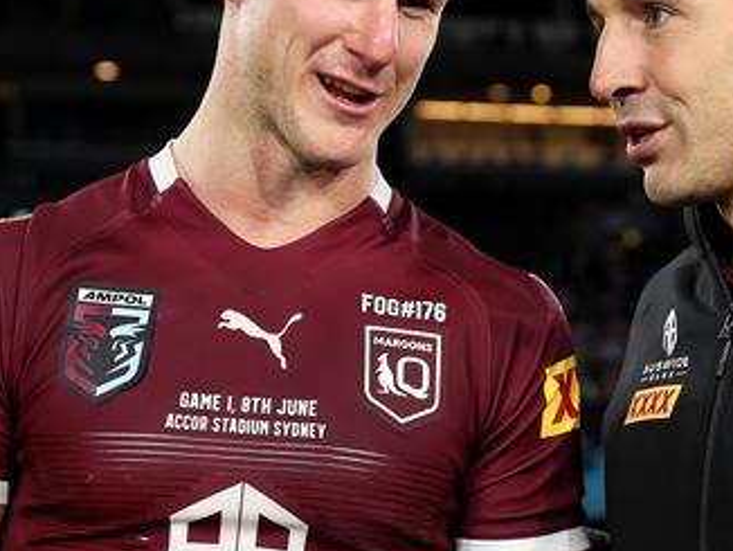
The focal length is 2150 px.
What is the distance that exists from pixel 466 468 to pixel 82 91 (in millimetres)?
29972

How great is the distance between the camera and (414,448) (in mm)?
3191

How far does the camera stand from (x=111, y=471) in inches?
123

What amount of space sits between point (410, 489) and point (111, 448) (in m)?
0.44

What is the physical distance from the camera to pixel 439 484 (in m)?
3.21

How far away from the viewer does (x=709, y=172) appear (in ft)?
10.0

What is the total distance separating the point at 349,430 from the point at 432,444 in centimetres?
13

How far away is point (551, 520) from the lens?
328 cm

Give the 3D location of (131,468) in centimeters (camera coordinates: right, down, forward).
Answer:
(-34, 28, 313)

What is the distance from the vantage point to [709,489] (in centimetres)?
293

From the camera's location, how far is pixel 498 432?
128 inches

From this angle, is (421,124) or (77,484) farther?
(421,124)

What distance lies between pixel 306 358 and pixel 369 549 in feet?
0.98

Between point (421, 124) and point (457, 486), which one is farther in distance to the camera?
point (421, 124)

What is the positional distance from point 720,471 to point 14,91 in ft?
101

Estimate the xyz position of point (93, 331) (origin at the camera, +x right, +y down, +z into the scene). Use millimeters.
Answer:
(-404, 83, 3205)

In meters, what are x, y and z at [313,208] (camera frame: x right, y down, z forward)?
(-0.08, -0.10, 3.35)

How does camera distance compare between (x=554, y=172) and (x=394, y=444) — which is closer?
(x=394, y=444)

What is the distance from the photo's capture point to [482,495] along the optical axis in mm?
3250

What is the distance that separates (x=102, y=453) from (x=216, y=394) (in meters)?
0.19

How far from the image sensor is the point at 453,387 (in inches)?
127
